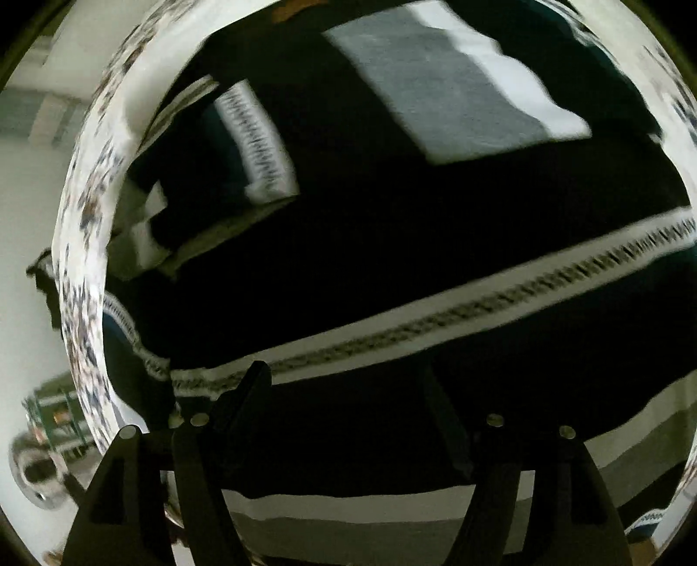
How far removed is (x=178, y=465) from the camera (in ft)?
0.171

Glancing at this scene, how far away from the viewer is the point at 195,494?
44 millimetres

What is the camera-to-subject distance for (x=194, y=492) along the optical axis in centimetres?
4.4

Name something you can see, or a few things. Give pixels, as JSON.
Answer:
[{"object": "green rack", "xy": [57, 414]}]
